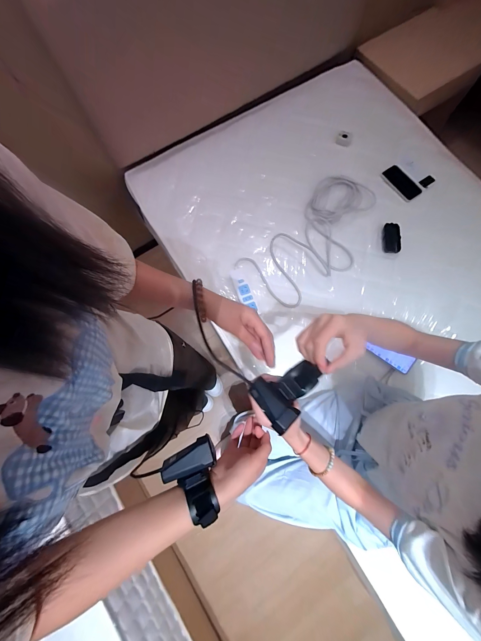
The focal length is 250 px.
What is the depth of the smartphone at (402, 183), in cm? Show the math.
Opposite edges: (386, 169), (416, 197)
True size across the view ≈ 15.7 cm
Size in pixels = √((416 - 386)² + (197 - 169)²) = 41 px
Depth = focal length × true size / size in pixels = 250 × 15.7 / 41 = 95.7 cm
